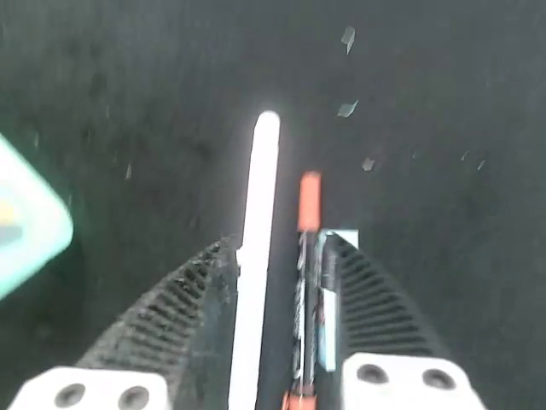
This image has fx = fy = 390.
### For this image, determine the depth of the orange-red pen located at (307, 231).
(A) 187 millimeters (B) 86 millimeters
(A) 187 millimeters

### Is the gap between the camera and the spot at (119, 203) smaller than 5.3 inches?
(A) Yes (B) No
(B) No

